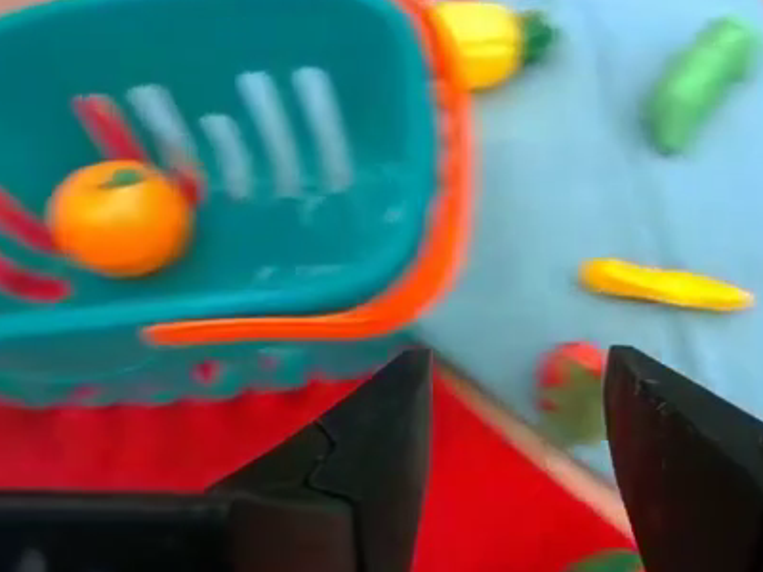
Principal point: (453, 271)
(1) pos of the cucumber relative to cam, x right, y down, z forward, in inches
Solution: (5.1, -4.1, 12.1)
